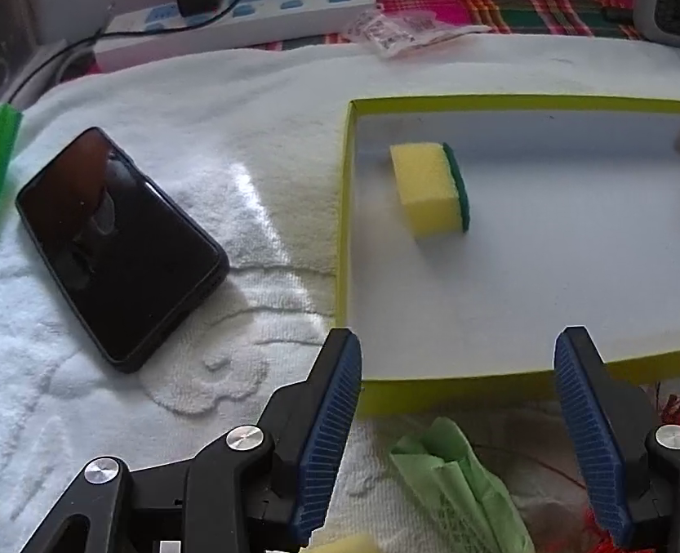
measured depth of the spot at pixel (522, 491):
6 in
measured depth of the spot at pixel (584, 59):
13 in
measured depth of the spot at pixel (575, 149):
10 in
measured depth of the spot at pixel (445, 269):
9 in
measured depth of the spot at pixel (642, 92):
11 in
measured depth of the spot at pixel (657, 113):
9 in
